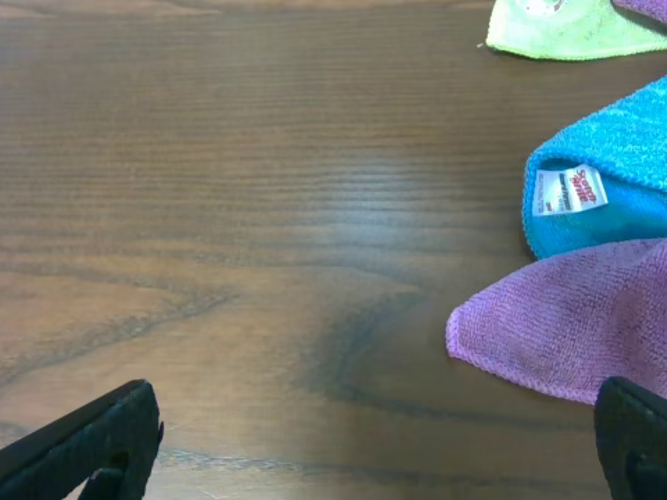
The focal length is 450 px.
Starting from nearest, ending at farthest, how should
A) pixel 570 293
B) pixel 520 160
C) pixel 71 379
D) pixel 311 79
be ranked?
pixel 570 293, pixel 71 379, pixel 520 160, pixel 311 79

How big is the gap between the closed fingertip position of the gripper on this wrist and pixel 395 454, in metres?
0.08

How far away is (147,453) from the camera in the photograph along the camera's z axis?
0.314ft

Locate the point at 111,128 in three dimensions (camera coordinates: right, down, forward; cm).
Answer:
(-11.3, -6.2, 24.0)

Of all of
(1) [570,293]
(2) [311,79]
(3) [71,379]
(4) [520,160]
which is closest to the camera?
(1) [570,293]

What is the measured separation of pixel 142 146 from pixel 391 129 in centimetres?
12.5

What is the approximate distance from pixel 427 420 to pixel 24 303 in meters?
0.17

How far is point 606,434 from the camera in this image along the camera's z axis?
0.09 meters

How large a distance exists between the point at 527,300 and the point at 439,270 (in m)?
0.04

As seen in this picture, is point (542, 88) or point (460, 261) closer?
point (460, 261)

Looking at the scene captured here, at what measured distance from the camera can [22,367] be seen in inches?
7.44

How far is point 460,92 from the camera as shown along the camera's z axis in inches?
9.13

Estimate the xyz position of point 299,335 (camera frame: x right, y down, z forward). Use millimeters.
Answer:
(-13, 34, 184)

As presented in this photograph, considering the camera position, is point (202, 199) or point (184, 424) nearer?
point (184, 424)

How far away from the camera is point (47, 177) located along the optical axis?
0.752 ft

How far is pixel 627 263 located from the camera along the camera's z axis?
150 millimetres

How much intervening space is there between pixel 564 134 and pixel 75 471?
20.0 centimetres

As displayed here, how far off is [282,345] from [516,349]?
0.297ft

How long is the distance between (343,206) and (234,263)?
55mm

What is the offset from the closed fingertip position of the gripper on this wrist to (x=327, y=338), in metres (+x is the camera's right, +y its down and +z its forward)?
(-0.010, 0.001, 0.088)

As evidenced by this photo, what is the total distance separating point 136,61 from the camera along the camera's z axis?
259mm

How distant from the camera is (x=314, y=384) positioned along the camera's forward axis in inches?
6.91

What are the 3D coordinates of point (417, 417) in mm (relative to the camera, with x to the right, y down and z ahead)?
(32, 63, 167)

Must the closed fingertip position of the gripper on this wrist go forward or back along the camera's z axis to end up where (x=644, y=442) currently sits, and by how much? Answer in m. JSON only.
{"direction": "back", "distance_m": 0.020}

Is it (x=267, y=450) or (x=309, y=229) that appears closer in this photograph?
(x=267, y=450)

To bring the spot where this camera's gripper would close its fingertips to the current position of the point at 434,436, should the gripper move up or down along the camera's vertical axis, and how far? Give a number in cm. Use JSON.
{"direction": "down", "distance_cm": 3.4}

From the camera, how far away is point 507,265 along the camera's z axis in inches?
7.43
